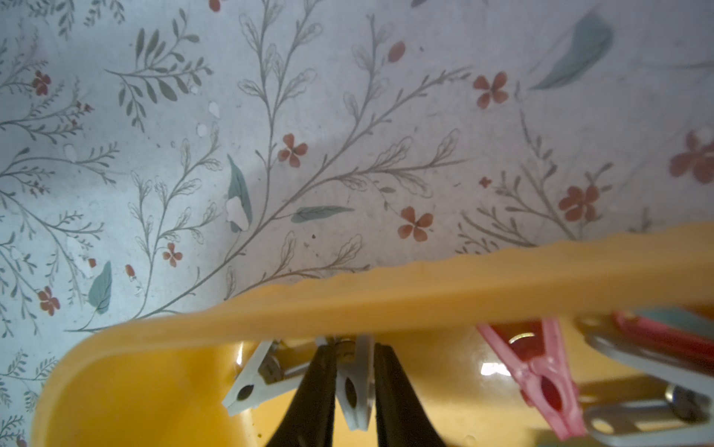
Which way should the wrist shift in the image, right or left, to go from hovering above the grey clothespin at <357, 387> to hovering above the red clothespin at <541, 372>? right
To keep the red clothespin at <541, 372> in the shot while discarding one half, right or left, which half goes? left
